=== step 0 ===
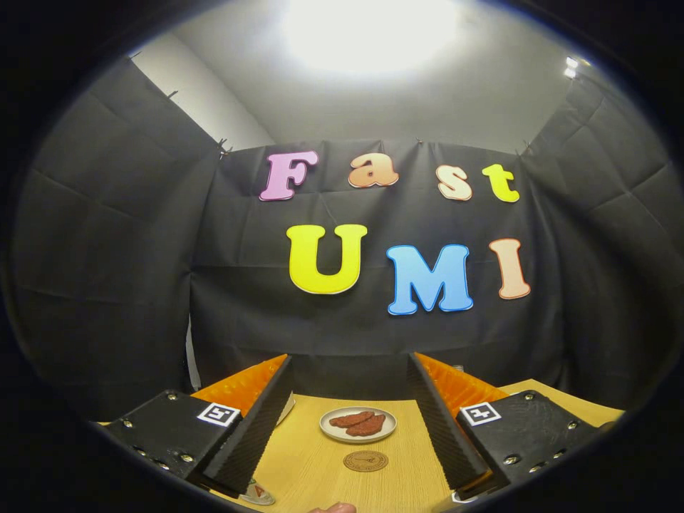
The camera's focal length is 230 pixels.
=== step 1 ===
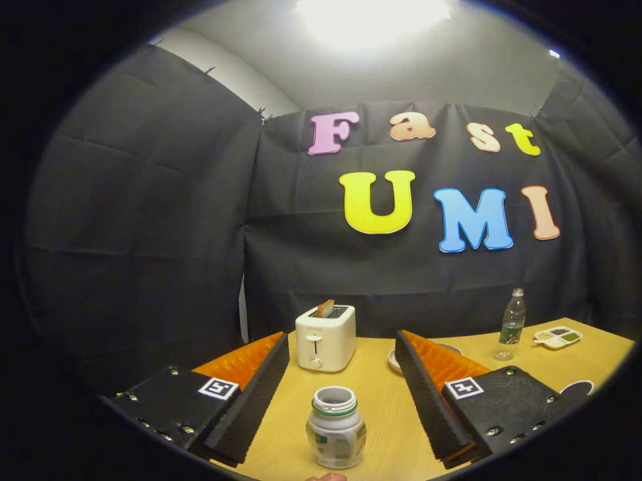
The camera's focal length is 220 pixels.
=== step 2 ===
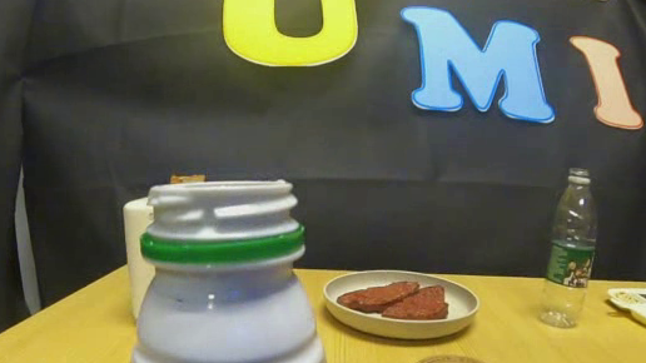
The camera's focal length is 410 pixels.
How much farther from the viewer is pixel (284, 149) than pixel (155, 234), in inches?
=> 26.5
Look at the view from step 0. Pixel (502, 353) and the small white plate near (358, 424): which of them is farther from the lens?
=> pixel (502, 353)
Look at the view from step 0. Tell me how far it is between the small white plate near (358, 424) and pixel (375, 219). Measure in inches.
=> 30.6
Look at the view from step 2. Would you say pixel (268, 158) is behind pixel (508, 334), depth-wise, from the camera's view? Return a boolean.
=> True
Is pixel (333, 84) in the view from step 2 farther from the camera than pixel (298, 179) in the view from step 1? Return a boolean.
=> False
